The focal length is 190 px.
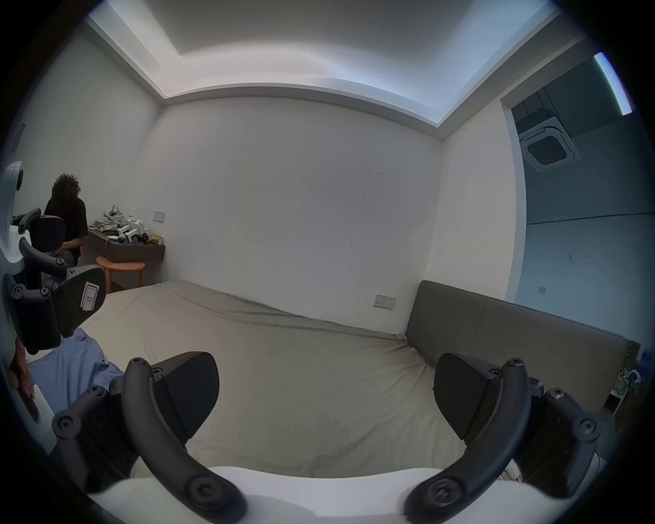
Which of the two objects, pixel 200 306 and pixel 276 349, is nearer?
pixel 276 349

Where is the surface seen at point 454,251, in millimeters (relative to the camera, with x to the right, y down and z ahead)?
(884, -75, 1160)

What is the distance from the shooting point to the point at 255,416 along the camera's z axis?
435mm

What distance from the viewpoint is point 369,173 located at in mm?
1441

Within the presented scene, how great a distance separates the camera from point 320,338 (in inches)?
44.87

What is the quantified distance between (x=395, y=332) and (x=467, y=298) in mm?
766

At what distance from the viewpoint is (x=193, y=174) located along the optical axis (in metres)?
1.38

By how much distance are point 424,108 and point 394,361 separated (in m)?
2.18

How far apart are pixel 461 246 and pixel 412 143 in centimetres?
104.6

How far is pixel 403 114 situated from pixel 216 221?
1.86 meters

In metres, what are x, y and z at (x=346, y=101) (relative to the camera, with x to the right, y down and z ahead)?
(0.167, -1.430, 1.328)

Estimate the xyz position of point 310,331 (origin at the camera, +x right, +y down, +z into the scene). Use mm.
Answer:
(-115, 452, 1221)

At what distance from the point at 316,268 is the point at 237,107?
1.77 meters

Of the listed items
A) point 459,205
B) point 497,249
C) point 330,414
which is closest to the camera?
point 330,414

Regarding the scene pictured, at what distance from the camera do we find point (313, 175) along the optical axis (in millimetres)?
1425

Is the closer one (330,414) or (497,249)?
(330,414)

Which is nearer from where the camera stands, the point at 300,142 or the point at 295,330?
the point at 295,330

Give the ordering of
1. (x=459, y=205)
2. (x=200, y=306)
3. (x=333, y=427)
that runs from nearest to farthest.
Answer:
(x=333, y=427), (x=200, y=306), (x=459, y=205)

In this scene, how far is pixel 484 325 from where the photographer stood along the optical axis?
69.9 centimetres

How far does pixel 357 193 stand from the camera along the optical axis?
4.741 feet

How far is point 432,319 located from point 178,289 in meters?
1.83

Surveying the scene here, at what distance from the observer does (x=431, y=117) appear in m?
1.35

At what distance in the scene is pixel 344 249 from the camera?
1459 mm
